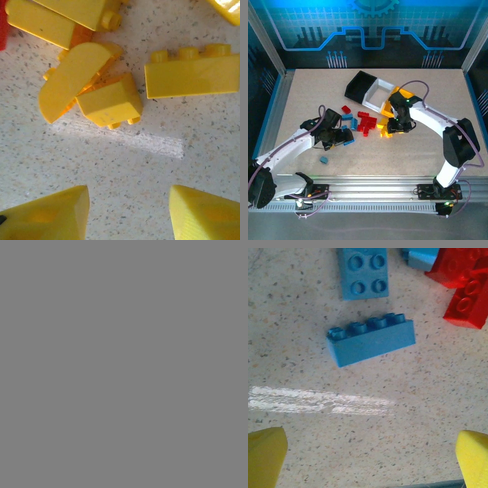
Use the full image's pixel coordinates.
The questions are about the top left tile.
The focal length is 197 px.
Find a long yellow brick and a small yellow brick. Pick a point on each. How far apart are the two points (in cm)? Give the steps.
Long yellow brick: pixel (192, 75), depth ≈ 10.2 cm
Small yellow brick: pixel (110, 102), depth ≈ 11.7 cm
Gap in the image plane ≈ 4.6 cm
Depth gap = 11.7 - 10.2 = 1.5 cm
Total distance = sqrt(gap in the image plane^2 + depth gap^2) = sqrt(4.6^2 + 1.5^2) = 4.8 cm
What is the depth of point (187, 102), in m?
0.140
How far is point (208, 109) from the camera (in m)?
0.139
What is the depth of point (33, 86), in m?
0.157
